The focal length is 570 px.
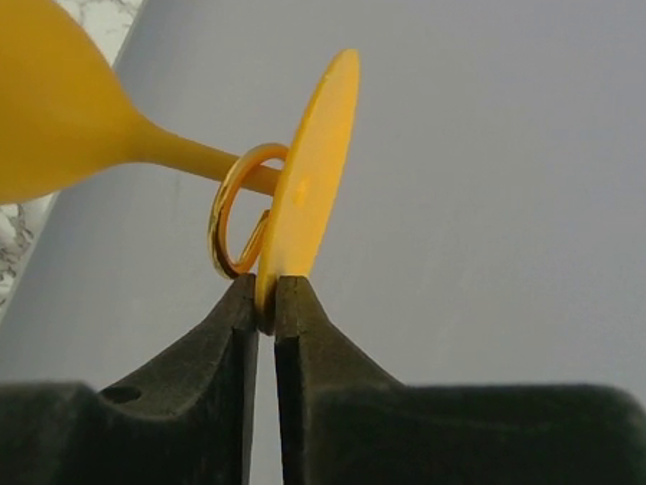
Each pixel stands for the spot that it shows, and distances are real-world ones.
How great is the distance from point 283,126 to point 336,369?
38.5 centimetres

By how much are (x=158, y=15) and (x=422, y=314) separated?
340mm

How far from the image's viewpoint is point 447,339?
15.41 inches

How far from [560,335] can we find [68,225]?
0.382 meters

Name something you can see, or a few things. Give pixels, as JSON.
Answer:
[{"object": "wine glass rack", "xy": [240, 210]}]

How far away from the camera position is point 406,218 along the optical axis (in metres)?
0.414

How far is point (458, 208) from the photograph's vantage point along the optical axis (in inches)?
16.00

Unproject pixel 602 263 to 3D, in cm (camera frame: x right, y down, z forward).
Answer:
(18.2, 1.3, 37.7)

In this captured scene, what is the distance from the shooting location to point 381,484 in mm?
32

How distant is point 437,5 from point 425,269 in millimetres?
210

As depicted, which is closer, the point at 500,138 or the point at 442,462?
the point at 442,462

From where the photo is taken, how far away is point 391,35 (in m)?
0.445

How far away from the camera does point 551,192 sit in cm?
39.3

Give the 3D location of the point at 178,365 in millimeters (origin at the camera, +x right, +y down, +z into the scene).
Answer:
(-22, 19, 86)

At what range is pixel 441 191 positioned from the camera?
412 millimetres

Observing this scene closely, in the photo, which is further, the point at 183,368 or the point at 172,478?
the point at 183,368

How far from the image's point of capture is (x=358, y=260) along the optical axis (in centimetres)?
41.6
